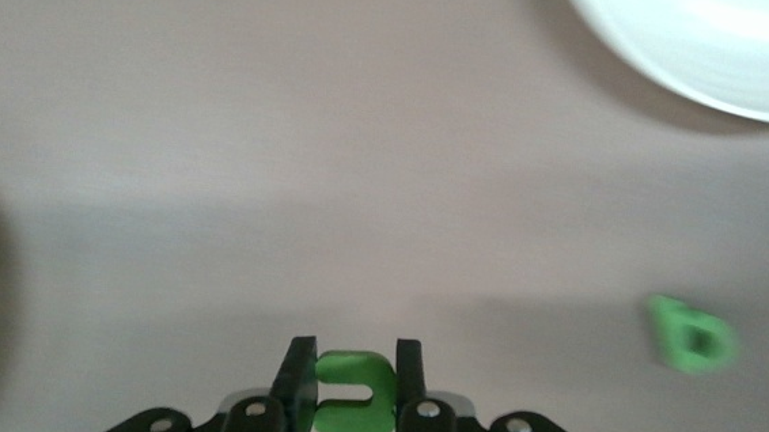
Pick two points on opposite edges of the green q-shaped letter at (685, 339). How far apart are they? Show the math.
True size ≈ 2.7 cm
Endpoints: (673, 367), (699, 308)
Apparent size = √((699 − 673)² + (367 − 308)²) = 64 px
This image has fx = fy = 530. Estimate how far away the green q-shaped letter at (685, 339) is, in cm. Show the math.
Depth = focal length × true size ÷ apparent size = 530 × 2.7 ÷ 64 = 22.4 cm
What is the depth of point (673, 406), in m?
0.23
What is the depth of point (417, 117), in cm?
23.9
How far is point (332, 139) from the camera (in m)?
0.24
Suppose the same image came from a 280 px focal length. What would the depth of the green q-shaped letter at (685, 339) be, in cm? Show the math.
Depth = focal length × true size ÷ apparent size = 280 × 2.7 ÷ 64 = 11.8 cm
